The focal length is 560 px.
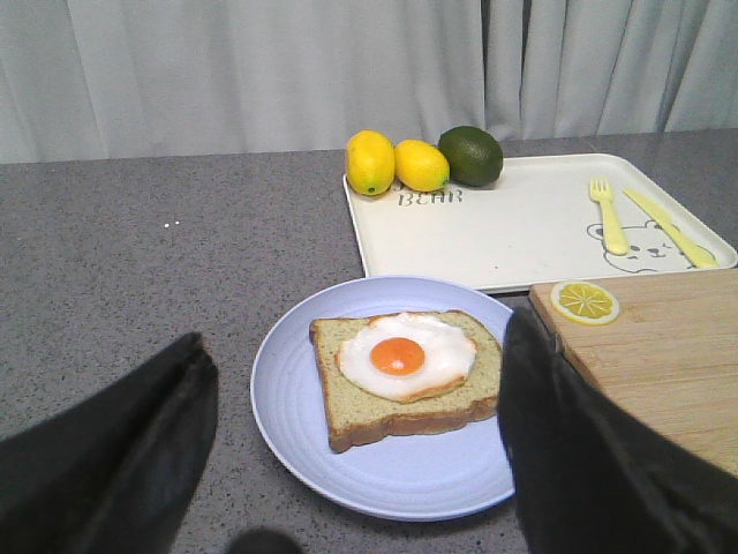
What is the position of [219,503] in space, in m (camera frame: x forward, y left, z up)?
(0.359, 0.095, -0.159)

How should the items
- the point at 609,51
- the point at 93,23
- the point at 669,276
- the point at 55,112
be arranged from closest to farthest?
the point at 669,276 → the point at 93,23 → the point at 55,112 → the point at 609,51

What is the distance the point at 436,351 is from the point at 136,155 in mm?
543

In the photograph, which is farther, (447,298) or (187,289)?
(187,289)

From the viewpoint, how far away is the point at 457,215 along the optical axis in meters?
0.656

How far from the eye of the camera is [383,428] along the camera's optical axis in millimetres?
390

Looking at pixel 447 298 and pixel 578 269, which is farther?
pixel 578 269

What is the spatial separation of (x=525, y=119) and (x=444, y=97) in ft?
0.426

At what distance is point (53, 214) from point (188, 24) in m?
0.272

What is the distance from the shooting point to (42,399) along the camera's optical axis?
1.400 ft

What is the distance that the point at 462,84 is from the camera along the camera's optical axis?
772 millimetres

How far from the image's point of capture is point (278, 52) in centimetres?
71.9

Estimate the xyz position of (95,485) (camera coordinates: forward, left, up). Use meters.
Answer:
(0.071, 0.034, -0.029)

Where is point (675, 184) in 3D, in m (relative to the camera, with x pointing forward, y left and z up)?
(0.728, -0.390, 0.086)

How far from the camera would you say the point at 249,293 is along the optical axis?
53.4 centimetres

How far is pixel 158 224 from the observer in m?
0.634

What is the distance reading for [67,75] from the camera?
69.3 centimetres

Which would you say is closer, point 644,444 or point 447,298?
point 644,444

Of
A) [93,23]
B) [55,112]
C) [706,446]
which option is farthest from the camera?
[55,112]

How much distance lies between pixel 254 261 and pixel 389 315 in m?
0.182

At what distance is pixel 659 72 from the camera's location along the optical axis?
83.3 cm

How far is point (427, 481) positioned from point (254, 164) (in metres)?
0.513

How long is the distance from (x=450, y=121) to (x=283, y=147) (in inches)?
9.52
